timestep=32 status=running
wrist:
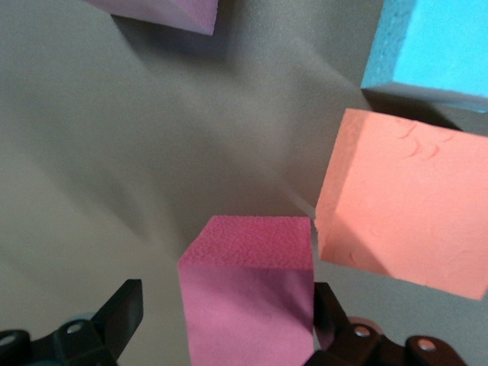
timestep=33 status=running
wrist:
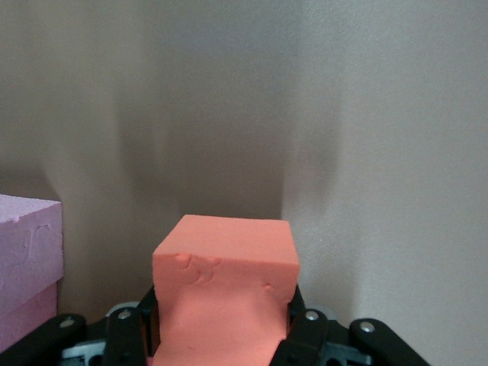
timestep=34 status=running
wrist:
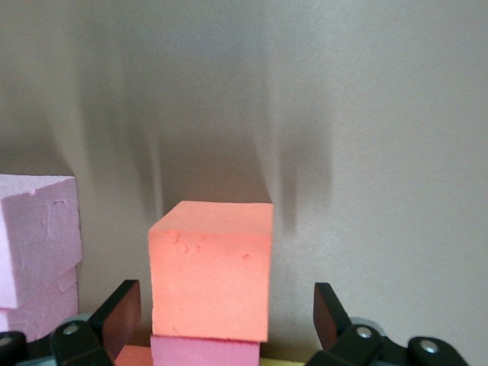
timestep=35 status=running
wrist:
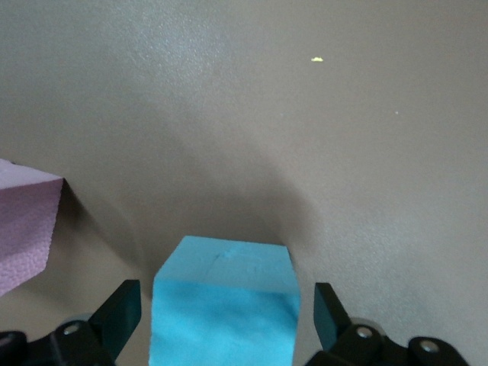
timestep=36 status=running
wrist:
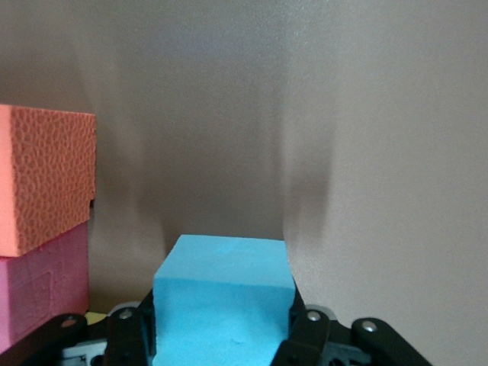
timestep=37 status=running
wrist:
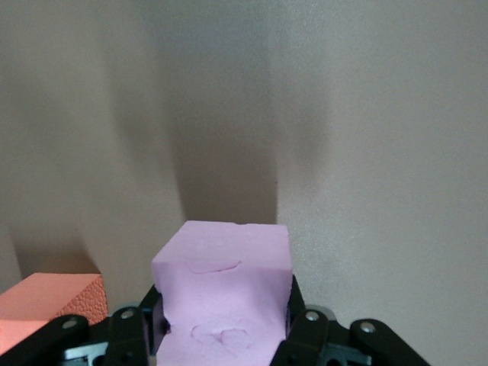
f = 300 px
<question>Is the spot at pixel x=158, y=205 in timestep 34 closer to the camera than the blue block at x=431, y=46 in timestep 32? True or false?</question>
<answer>false</answer>
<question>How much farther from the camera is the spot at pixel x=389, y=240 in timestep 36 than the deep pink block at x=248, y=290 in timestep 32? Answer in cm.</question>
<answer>4.8 cm</answer>
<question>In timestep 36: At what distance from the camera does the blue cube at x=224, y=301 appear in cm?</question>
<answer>approximately 11.9 cm</answer>
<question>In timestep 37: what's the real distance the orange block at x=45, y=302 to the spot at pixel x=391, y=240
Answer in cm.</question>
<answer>approximately 25.2 cm</answer>
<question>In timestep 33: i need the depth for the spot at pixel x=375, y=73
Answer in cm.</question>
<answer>approximately 17.7 cm</answer>
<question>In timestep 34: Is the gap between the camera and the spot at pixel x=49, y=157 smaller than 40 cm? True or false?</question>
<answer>true</answer>
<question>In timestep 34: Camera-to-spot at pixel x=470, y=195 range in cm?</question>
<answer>approximately 18.6 cm</answer>
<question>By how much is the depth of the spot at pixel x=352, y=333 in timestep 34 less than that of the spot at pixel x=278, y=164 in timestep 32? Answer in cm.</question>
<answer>6.6 cm</answer>
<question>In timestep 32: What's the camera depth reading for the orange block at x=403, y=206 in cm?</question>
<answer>approximately 10.6 cm</answer>
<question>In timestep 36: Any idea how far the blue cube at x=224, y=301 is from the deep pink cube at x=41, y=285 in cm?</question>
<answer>approximately 9.0 cm</answer>
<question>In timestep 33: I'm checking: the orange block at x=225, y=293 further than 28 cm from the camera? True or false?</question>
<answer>false</answer>
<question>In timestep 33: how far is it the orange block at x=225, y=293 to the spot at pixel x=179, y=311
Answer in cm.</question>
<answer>approximately 2.2 cm</answer>
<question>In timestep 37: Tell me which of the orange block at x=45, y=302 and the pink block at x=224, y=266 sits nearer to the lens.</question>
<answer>the pink block</answer>
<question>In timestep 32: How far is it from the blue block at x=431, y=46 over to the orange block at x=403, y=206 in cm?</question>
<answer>approximately 5.3 cm</answer>
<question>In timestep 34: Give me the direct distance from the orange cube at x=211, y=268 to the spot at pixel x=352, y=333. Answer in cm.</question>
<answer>approximately 7.0 cm</answer>
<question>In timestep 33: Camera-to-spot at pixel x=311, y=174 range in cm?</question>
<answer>approximately 19.3 cm</answer>
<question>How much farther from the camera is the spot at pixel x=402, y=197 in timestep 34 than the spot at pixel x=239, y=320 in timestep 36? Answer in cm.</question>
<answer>7.0 cm</answer>
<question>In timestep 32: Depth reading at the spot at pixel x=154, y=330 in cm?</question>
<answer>approximately 22.0 cm</answer>
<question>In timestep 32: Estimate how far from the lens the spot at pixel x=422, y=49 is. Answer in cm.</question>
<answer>approximately 9.3 cm</answer>
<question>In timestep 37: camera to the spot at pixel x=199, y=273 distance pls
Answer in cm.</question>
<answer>approximately 12.6 cm</answer>
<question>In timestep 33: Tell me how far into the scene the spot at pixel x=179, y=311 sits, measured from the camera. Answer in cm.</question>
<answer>approximately 12.6 cm</answer>
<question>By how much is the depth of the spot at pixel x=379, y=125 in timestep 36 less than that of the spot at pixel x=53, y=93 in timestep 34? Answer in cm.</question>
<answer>3.1 cm</answer>
